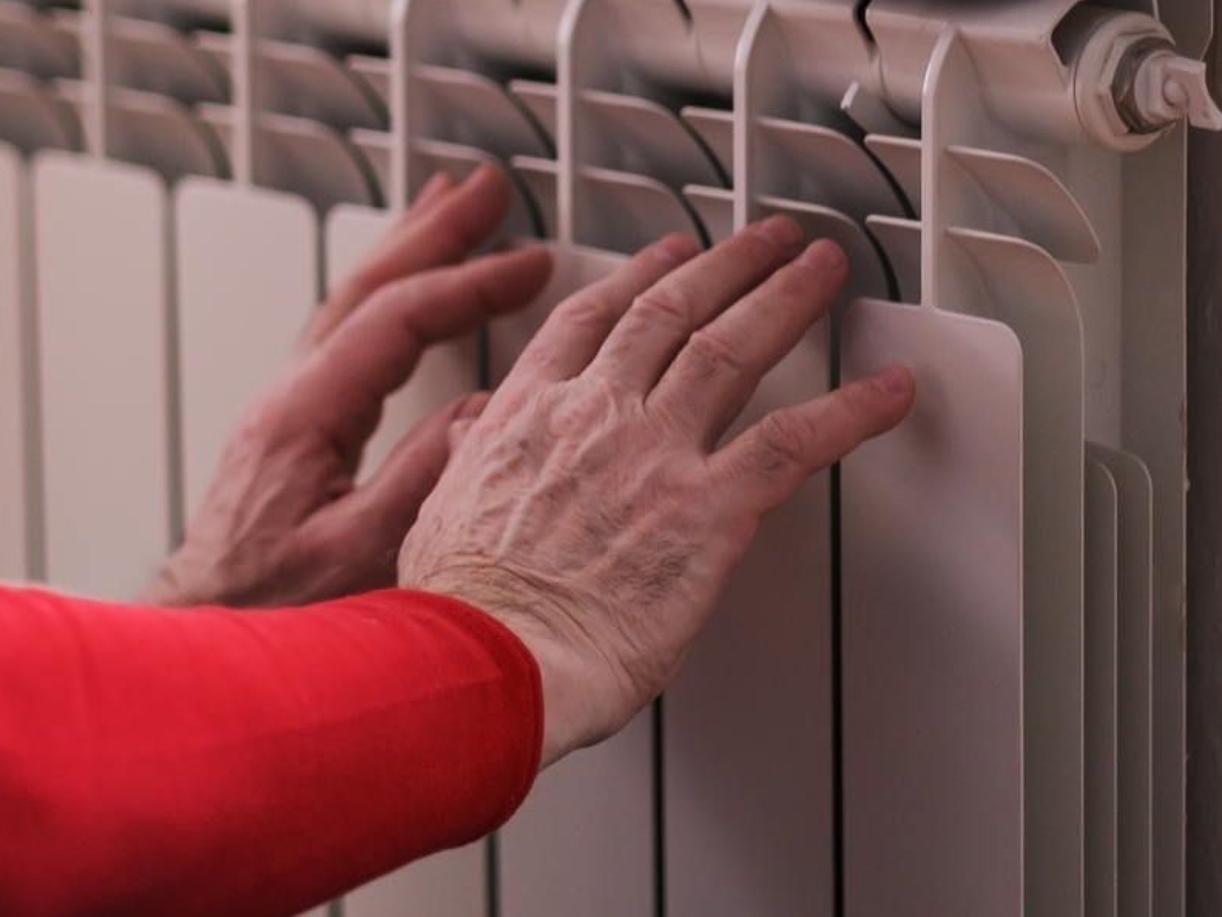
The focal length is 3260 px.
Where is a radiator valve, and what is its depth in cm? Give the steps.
Position in the image: (1137, 82)
Edges: (1077, 48), (1221, 127)
Apparent span = √((1221 - 1077)² + (127 - 48)²) = 164 px
Real span ≈ 5.3 cm
Distance from the camera = focal length × real span / apparent span = 3260 × 5.3 / 164 = 105.4 cm
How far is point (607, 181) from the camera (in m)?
1.201
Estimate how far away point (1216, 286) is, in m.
1.143
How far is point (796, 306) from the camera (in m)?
1.102
